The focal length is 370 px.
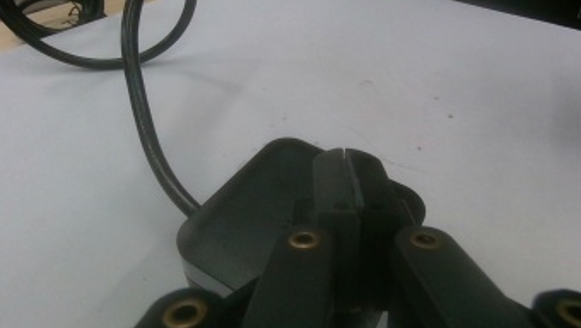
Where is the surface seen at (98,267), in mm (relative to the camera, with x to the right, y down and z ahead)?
(-81, 43, 160)

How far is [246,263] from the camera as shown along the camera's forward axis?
0.313 ft

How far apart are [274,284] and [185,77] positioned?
23.3 centimetres

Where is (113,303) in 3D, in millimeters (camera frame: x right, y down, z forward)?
(-69, 55, 149)

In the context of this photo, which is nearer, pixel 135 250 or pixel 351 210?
pixel 351 210

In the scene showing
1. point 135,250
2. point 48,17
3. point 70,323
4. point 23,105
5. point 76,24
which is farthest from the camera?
point 48,17

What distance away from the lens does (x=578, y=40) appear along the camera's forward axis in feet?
1.15

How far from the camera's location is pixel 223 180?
0.649ft

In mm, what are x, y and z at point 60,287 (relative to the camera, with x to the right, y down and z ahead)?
(-92, 50, 153)

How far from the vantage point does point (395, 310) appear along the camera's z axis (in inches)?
2.91

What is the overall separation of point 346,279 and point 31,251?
0.15 meters

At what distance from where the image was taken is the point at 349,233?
78mm

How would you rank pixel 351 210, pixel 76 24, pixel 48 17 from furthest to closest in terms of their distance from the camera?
pixel 48 17, pixel 76 24, pixel 351 210

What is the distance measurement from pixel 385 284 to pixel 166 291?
105 millimetres

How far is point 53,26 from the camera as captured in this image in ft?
1.16

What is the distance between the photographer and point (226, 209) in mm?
111

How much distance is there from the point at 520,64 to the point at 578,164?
12.7 cm

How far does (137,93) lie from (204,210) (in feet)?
0.28

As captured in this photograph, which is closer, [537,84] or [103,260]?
[103,260]

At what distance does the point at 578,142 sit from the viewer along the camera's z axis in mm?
236

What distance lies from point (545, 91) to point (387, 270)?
28.2 centimetres

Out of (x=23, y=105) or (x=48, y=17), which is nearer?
(x=23, y=105)

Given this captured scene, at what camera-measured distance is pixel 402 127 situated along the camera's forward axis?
0.782 feet
